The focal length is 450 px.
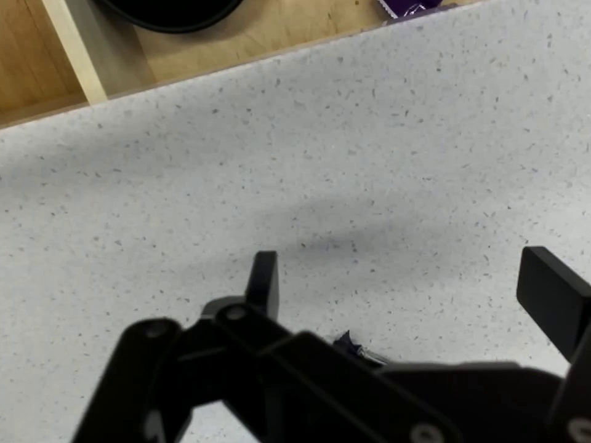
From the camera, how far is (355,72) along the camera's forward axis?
0.696 ft

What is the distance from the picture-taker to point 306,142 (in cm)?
22.8

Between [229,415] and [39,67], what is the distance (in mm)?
1039

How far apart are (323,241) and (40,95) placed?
1.080 m

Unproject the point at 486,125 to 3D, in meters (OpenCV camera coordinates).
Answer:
(0.095, -0.048, 0.221)

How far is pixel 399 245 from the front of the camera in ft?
0.827

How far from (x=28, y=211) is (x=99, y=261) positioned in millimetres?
45

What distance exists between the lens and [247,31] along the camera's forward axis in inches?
13.72

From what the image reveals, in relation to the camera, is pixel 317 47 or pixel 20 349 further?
pixel 20 349

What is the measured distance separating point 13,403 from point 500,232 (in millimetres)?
336

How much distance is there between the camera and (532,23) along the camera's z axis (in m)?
0.199

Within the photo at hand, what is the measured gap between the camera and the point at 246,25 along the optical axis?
1.138 feet

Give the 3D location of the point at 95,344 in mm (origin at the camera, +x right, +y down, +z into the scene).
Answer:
(-126, 78, 291)

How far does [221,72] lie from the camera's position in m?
0.215

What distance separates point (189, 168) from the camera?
23.7 centimetres

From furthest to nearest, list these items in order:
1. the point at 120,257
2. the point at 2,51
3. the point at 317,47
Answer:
the point at 2,51 > the point at 120,257 > the point at 317,47

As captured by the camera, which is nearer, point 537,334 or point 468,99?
point 468,99

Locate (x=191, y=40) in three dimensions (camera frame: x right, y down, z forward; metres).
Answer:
(-0.081, -0.141, 0.354)

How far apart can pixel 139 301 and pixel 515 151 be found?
0.751 ft

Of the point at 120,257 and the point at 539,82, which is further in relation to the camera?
the point at 120,257

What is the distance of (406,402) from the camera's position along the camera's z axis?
0.076m

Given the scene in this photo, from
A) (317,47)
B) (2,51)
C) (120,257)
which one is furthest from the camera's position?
(2,51)

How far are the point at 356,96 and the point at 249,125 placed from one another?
55mm
